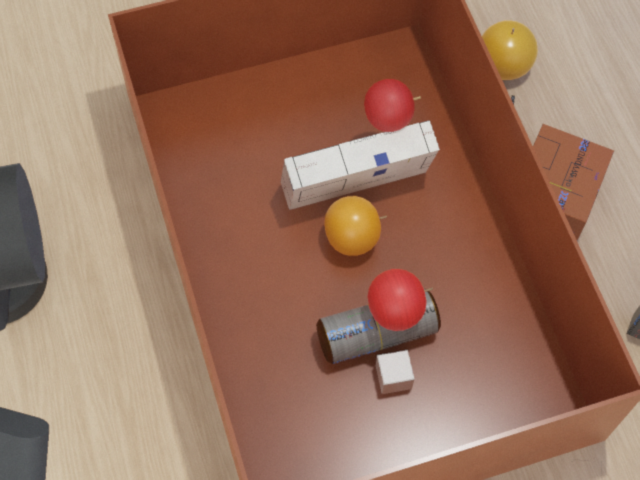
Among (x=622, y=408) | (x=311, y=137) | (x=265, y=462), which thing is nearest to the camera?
(x=622, y=408)

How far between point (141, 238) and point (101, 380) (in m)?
0.183

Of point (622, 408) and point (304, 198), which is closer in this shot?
point (622, 408)

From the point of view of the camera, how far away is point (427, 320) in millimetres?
1255

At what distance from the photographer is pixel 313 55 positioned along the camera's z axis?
146.8cm

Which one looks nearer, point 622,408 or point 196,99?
point 622,408

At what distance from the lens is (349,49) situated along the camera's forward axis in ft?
4.832

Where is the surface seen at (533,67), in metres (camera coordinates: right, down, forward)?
(0.279, -0.226, 1.468)

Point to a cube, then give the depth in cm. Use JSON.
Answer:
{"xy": [394, 372], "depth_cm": 124.0}

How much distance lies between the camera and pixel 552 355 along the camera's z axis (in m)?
1.288

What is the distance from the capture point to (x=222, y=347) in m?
1.287

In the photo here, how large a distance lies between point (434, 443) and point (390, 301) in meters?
0.176

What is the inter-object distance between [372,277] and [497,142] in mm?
216

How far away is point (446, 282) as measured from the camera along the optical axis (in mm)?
1327

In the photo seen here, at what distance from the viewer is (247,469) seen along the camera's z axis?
122.5 cm

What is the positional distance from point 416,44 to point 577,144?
0.261 metres

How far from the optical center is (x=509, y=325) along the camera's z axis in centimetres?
130.4

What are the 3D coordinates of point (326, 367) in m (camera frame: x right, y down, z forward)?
(0.007, 0.145, 1.278)
